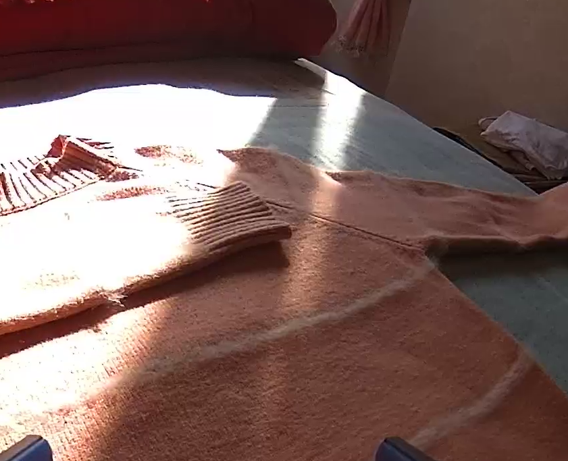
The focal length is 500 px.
Check: the spot at column 145, row 324 nearer than 0.5m to camera? yep
Check: the spot at column 516, row 283 nearer than 0.17m to camera? nope
Check: the spot at column 245, row 450 nearer than 0.4m to camera? yep
Check: the spot at column 152, row 347 nearer than 0.4m to camera? yep
Check: the spot at column 443, row 44 nearer than 0.9m to camera? nope
Check: the spot at column 16, row 218 nearer than 0.7m to camera? yep
The spot at column 145, row 324 from the spot at column 16, row 218, distance? 0.132m
